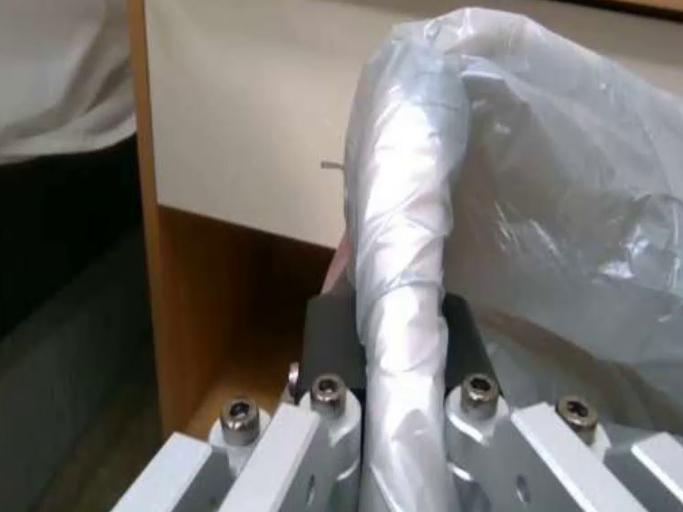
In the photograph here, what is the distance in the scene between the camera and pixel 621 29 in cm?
24.5

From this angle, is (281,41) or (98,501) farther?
(98,501)

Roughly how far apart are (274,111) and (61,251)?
0.855 feet

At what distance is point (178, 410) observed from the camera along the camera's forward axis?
479 mm

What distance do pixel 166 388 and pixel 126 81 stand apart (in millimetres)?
229

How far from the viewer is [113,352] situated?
567mm

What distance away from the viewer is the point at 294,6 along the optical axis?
0.920 feet

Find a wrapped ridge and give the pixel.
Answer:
(406, 251)

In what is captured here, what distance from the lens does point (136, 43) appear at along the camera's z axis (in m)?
0.313

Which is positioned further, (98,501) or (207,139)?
(98,501)

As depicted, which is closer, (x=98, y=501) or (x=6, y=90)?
(x=6, y=90)

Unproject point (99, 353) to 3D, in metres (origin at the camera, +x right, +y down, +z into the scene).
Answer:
(-0.298, 0.091, 0.539)

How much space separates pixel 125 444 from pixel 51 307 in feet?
0.578

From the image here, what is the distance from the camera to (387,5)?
0.268 meters

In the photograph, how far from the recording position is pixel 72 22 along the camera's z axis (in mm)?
346

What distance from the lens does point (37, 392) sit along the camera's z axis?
44.9 centimetres

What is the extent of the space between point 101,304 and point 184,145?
0.902ft

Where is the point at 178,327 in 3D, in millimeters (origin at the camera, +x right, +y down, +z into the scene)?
(-163, 54, 440)
